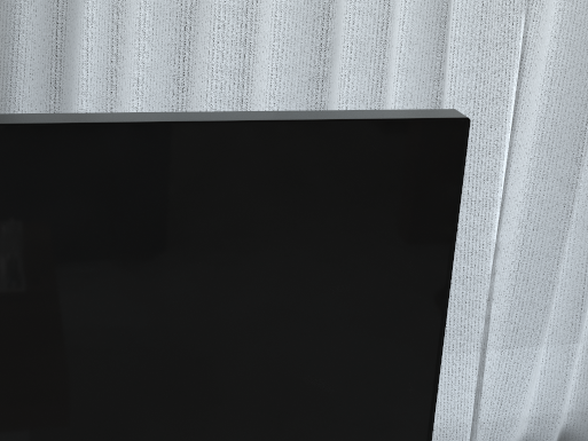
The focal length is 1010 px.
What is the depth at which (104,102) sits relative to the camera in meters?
1.86

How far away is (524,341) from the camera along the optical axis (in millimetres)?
2343

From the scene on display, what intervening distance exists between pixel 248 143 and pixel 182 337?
0.38 feet

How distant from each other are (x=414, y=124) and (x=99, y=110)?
138 centimetres

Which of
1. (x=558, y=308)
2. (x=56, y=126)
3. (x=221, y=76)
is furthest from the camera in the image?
(x=558, y=308)

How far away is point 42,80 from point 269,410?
4.29 feet

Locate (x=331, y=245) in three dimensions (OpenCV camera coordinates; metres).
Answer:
(0.02, 0.01, 0.58)

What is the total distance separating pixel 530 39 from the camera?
6.76ft

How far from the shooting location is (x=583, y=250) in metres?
2.31

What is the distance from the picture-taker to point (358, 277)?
0.59 metres

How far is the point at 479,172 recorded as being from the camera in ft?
7.06

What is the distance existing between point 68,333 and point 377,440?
20 centimetres

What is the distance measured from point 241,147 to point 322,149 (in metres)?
0.05

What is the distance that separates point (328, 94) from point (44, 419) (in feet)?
4.73

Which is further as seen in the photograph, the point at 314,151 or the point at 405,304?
the point at 405,304

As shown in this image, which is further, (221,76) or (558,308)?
(558,308)

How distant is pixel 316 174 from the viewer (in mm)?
558

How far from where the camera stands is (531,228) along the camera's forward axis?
2.26m

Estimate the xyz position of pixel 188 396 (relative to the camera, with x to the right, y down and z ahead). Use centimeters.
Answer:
(-6, 10, 59)

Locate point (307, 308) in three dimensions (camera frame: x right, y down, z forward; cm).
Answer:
(1, 5, 59)

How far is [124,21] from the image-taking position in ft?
5.94

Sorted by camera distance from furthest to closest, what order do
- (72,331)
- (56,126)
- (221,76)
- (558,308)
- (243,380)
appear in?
(558,308)
(221,76)
(243,380)
(72,331)
(56,126)
